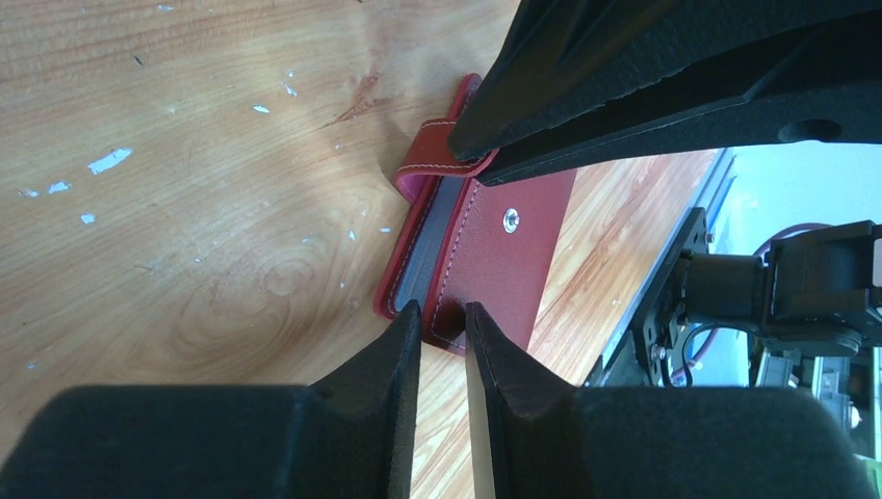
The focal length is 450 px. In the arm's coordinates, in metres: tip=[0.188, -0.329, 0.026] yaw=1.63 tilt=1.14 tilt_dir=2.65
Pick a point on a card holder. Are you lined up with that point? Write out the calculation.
Card holder: at (472, 252)
Spot straight below the gripper: (446, 309)
Error right in the image ≈ 0.007 m
Error up in the image ≈ 0.019 m
Image right, in the arm's axes = (cos(yaw), sin(yaw)) = (cos(1.63), sin(1.63)) = (-0.059, 0.998)
Image up, in the arm's axes = (-sin(yaw), cos(yaw)) = (-0.998, -0.059)
Move = error right * image right + error up * image up = 0.007 * (-0.059, 0.998) + 0.019 * (-0.998, -0.059) = (-0.019, 0.006) m
New position = tip + move = (0.188, -0.329) + (-0.019, 0.006) = (0.169, -0.323) m
Distance to move = sqrt((-0.019)^2 + 0.006^2) = 0.01992 m
Lined up (within 0.02 m)? 0.01992 < 0.02, so yes
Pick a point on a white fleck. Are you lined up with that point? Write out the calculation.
White fleck: at (114, 158)
Spot straight below the gripper: (446, 309)
Error right in the image ≈ -0.088 m
Error up in the image ≈ 0.037 m
Image right, in the arm's axes = (cos(yaw), sin(yaw)) = (cos(1.63), sin(1.63)) = (-0.059, 0.998)
Image up, in the arm's axes = (-sin(yaw), cos(yaw)) = (-0.998, -0.059)
Move = error right * image right + error up * image up = -0.088 * (-0.059, 0.998) + 0.037 * (-0.998, -0.059) = (-0.032, -0.090) m
New position = tip + move = (0.188, -0.329) + (-0.032, -0.090) = (0.156, -0.419) m
Distance to move = sqrt((-0.032)^2 + (-0.090)^2) = 0.096 m
Lined up (within 0.02 m)? 0.096 >= 0.02, so no
